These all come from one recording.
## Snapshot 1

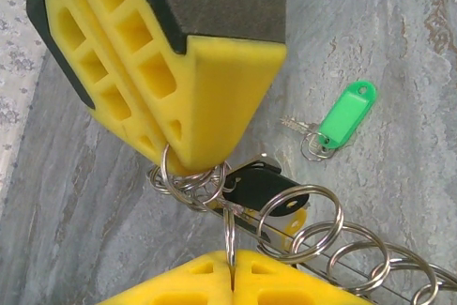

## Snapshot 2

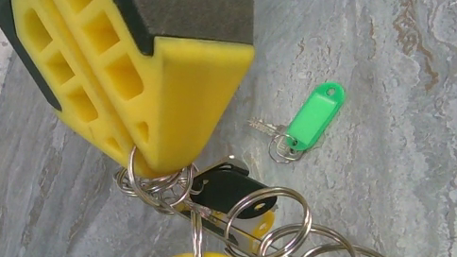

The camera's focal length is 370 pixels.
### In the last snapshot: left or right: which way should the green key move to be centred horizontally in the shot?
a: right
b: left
b

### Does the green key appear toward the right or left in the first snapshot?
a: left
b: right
b

